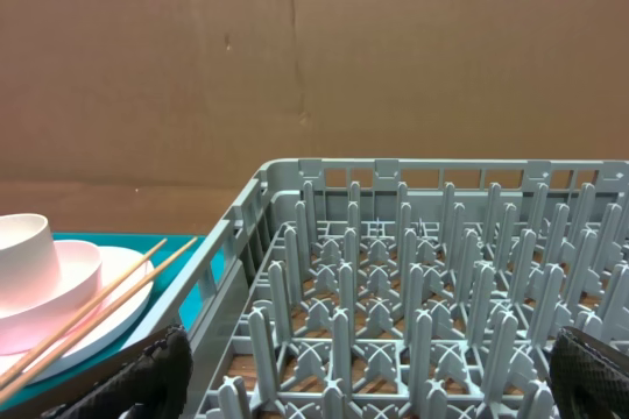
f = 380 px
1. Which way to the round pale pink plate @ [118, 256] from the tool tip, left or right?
Left
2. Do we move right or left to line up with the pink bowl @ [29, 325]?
Left
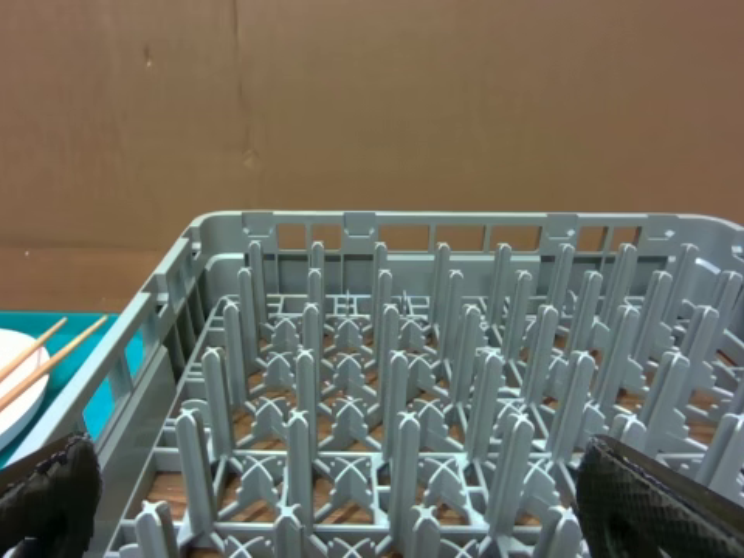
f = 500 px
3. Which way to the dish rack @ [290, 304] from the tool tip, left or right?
Left
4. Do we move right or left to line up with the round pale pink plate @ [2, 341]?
Left
